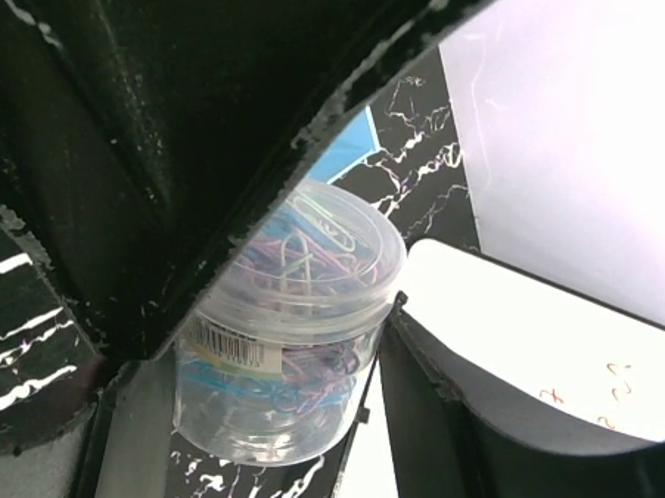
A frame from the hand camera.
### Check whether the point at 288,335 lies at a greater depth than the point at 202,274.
yes

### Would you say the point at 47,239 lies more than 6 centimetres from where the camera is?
yes

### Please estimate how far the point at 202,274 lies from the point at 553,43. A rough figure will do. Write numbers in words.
fifty-five centimetres

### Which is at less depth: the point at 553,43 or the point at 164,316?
the point at 164,316

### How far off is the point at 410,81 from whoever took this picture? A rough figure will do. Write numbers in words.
fifty-seven centimetres

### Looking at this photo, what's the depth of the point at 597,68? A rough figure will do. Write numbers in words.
fifty-three centimetres

